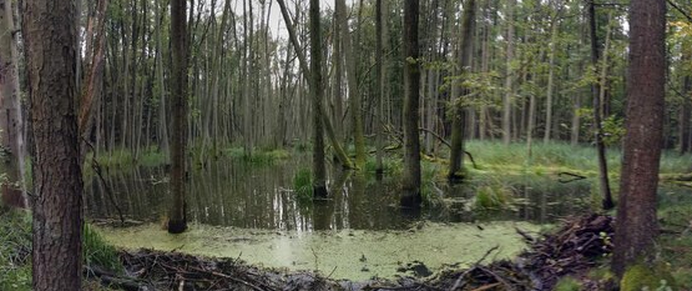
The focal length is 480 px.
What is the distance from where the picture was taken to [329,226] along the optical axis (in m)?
6.96

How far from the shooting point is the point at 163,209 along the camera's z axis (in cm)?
828

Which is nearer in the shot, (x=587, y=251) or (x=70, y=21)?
(x=70, y=21)

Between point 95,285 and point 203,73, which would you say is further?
point 203,73

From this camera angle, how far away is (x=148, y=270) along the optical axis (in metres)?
4.79

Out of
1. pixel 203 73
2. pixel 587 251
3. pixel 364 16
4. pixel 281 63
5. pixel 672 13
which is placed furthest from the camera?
pixel 281 63

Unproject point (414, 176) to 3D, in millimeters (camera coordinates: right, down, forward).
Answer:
(1152, 523, 8107)

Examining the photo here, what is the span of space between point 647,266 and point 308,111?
77.3 ft

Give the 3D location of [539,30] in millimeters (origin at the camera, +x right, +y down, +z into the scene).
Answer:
(2921, -1735, 7279)

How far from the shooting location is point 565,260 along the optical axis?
462 centimetres

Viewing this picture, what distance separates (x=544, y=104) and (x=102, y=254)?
93.7 feet

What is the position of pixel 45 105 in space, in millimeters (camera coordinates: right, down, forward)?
(-1527, -203, 2435)

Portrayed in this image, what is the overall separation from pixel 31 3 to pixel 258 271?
330 cm

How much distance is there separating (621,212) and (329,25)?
2244 cm

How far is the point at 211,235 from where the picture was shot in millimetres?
6372

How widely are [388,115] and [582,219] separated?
14.9 meters

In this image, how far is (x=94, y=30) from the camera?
4097 millimetres

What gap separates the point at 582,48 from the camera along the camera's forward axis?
1877cm

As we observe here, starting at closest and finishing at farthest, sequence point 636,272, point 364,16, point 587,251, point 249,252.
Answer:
point 636,272 → point 587,251 → point 249,252 → point 364,16

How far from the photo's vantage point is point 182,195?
6353mm

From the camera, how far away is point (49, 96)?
7.97 feet

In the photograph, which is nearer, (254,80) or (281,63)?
(254,80)

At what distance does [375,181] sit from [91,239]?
7774 mm
